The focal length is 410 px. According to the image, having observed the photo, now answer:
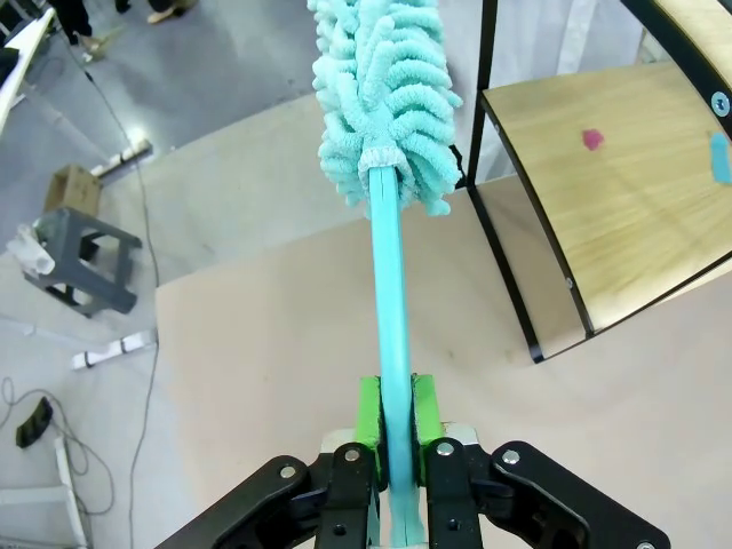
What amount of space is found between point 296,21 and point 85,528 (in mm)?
2575

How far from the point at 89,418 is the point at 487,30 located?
182.6cm

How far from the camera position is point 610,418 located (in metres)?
0.353

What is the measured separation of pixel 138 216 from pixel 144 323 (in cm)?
50.4

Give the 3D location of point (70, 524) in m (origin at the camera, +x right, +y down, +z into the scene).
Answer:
(-1.288, 1.038, 1.206)

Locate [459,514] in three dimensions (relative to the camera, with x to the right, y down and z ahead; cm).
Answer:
(1.9, 5.0, 7.8)

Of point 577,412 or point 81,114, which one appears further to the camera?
point 81,114

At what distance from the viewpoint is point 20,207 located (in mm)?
1838

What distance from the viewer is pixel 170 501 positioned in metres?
1.222

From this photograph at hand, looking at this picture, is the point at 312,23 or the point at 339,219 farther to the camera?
the point at 312,23

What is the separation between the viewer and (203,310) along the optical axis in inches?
17.87

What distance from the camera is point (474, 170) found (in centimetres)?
41.4

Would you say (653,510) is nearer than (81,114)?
Yes

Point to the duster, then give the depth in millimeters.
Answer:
(383, 103), 132 millimeters

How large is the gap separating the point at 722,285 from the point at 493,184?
0.311 metres

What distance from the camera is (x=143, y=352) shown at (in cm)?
140.6

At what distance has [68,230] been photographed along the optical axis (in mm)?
1184

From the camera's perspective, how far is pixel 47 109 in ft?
4.420
